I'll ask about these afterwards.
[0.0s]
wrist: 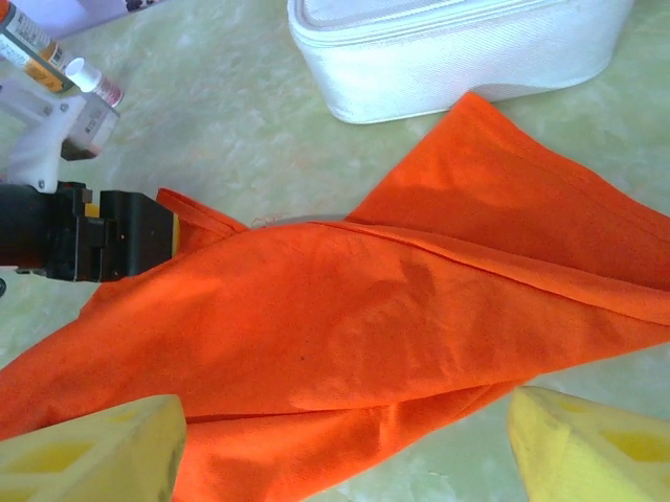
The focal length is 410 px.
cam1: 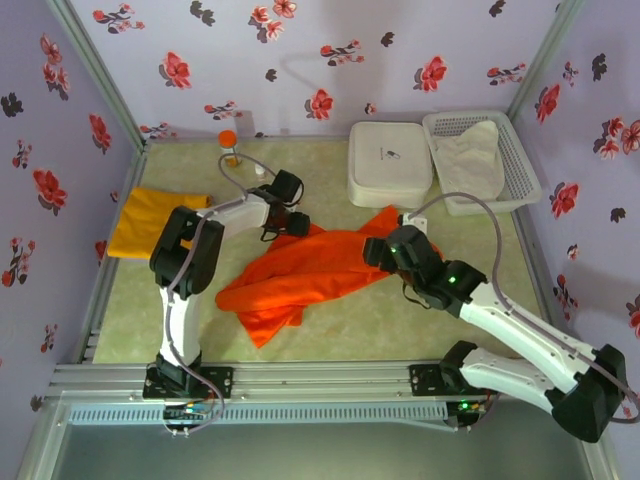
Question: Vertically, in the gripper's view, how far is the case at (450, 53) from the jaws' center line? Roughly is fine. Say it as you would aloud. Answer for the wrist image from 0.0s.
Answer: three inches up

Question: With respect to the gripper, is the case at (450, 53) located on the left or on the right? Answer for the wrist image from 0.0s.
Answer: right

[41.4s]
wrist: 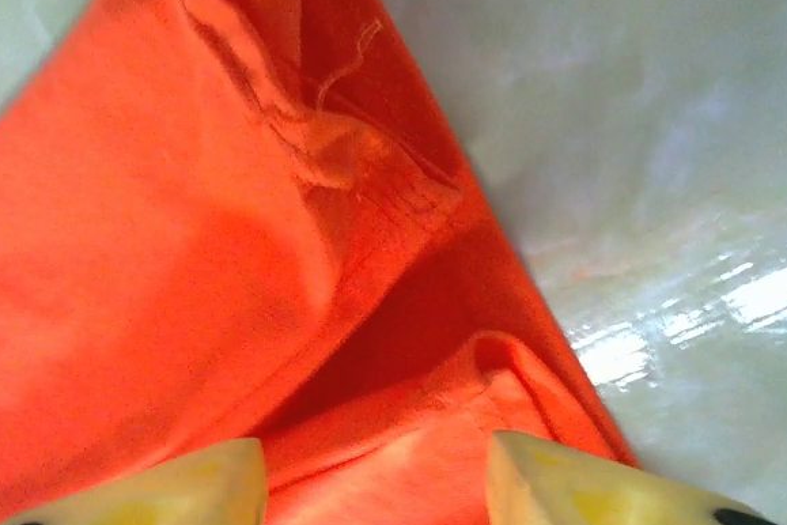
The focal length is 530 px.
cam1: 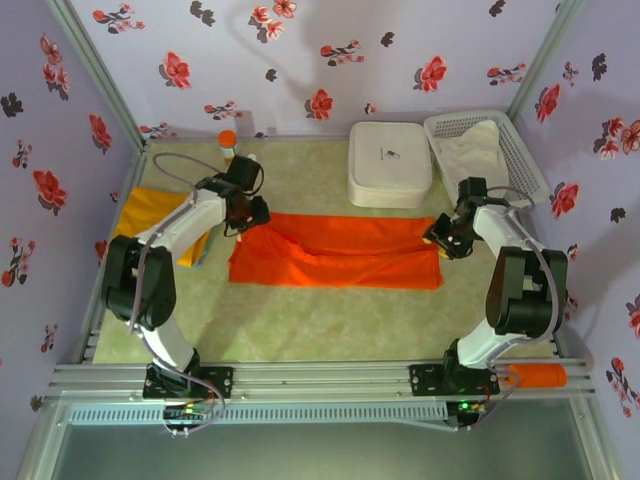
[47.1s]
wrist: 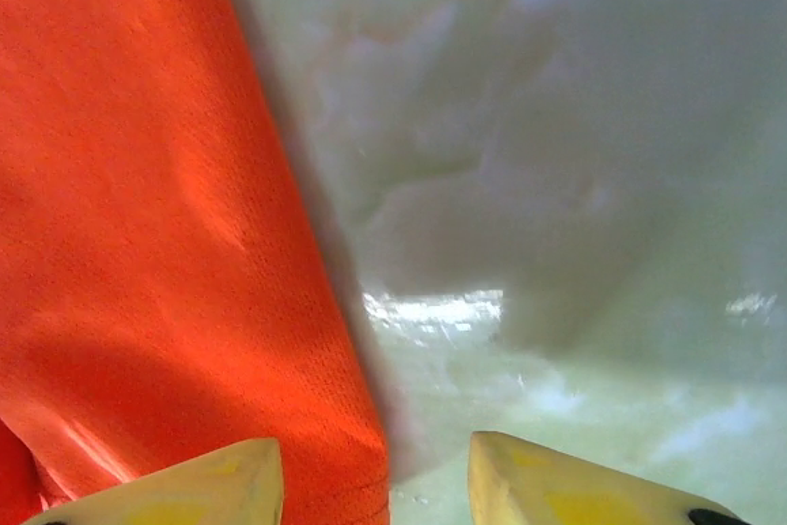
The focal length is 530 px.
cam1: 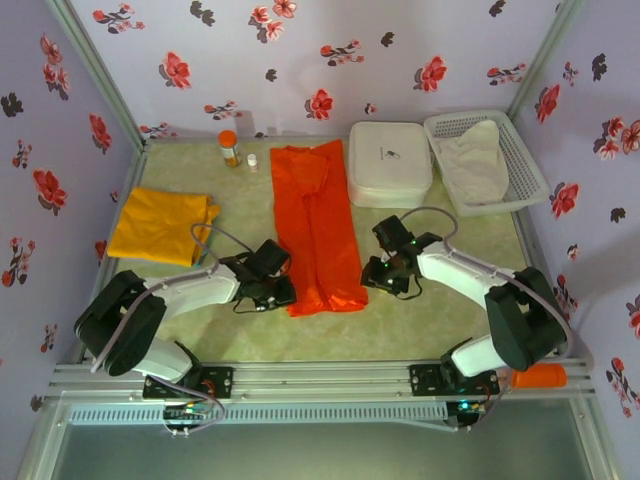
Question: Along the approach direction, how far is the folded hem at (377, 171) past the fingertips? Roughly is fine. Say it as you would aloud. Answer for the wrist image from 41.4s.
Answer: two inches

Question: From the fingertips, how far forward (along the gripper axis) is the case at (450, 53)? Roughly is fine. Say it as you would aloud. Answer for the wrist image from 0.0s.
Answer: nine inches

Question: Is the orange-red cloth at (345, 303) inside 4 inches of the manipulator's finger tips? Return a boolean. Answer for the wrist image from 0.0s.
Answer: false

